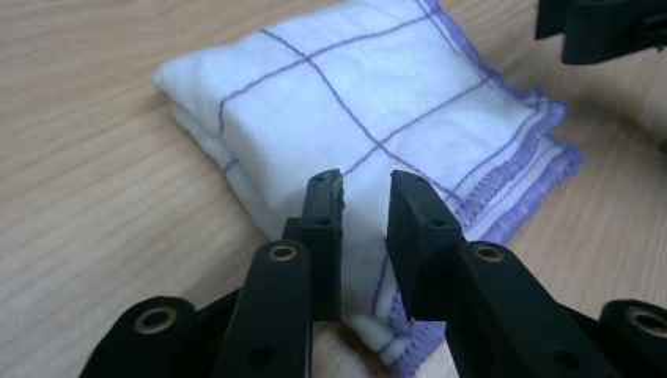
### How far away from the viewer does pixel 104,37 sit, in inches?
6.0 in.

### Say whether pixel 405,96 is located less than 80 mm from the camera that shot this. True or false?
False.

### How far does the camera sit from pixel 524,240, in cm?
14.9 cm.

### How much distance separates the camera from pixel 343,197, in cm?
10.1 cm.

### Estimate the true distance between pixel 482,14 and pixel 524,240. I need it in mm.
183 mm.

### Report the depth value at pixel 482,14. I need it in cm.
25.0 cm.

